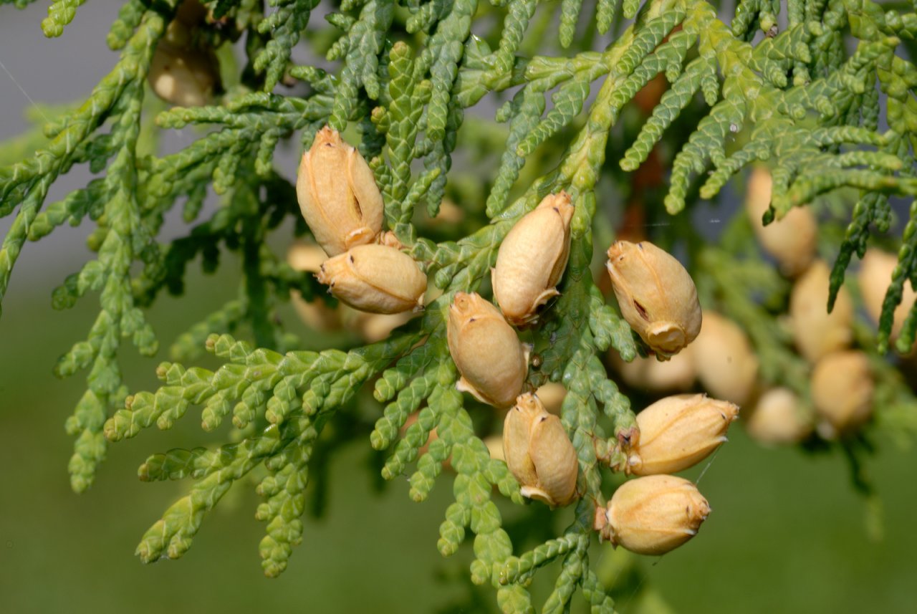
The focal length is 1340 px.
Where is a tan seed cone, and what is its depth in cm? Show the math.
Location: (533, 259)
Edges: (508, 321), (562, 191)
Span in the image = sqrt((562 - 508)**2 + (321 - 191)**2) = 141 px
True span ~ 1.1 cm
Distance from the camera = focal length * true span / span in the image = 1340 * 1.1 / 141 = 10.5 cm
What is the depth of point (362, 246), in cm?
10.6
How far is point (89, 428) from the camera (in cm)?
12.3
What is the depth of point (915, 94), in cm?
11.6
